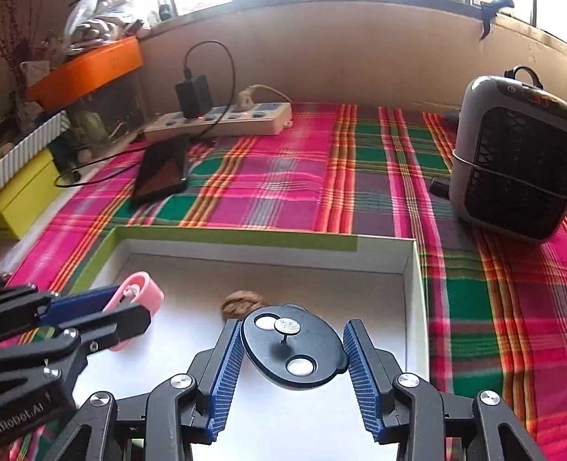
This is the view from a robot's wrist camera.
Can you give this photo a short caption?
Robot grippers at work over a white tray
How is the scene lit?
Daylight from windows at the back
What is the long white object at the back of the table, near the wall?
It is a power strip with things plugged into it.
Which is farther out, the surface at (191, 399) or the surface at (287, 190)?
surface at (287, 190)
